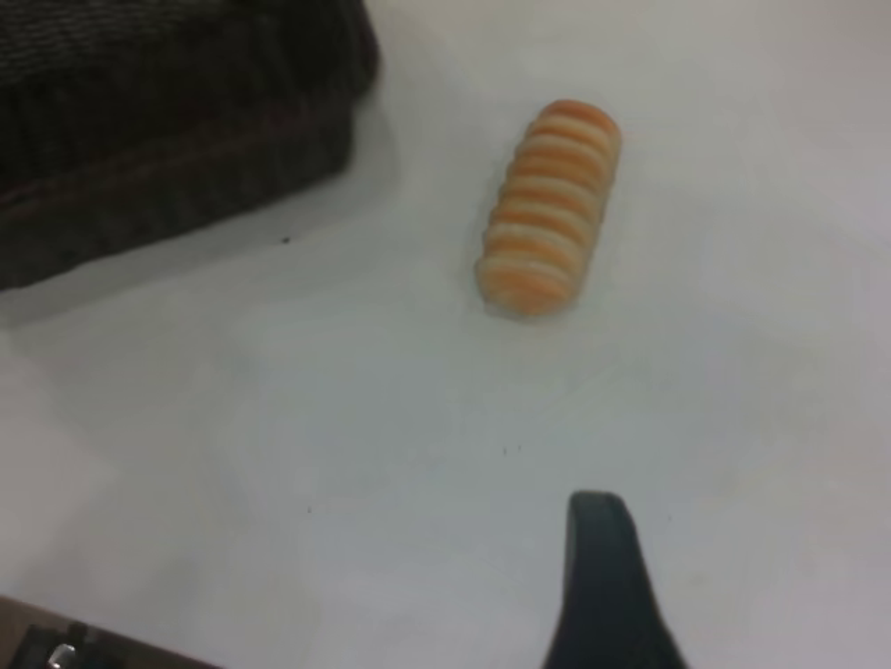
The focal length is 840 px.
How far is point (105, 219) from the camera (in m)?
0.49
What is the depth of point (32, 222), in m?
0.46
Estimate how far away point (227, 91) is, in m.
0.55
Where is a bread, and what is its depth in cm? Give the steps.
Location: (550, 208)
Edges: (517, 314), (581, 102)
Apparent size = √((581 - 517)² + (314 - 102)²) = 221 px
Real size ≈ 13.5 cm
Depth = focal length · real size / apparent size = 840 · 13.5 / 221 = 51.3 cm
